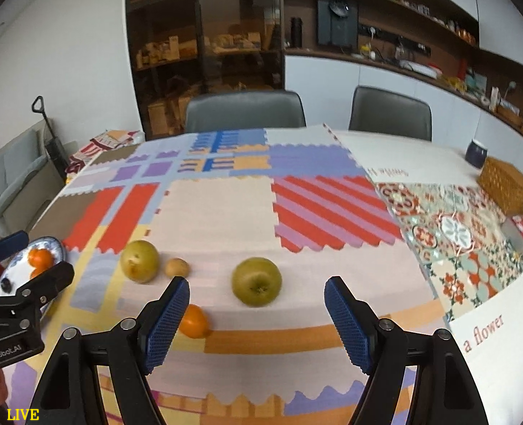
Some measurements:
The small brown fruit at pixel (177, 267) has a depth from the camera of 224 mm.
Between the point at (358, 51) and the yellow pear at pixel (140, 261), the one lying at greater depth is the point at (358, 51).
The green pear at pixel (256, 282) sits 191 mm from the camera.
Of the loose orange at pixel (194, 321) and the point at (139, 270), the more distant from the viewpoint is the point at (139, 270).
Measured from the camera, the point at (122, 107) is 1267 mm away.
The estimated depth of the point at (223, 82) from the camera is 1129 mm.
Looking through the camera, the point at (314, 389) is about 143 mm away.
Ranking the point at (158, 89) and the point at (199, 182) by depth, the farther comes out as the point at (158, 89).
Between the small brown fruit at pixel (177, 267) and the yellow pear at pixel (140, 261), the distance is 41 mm.
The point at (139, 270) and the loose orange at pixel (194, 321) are 85 mm apart.
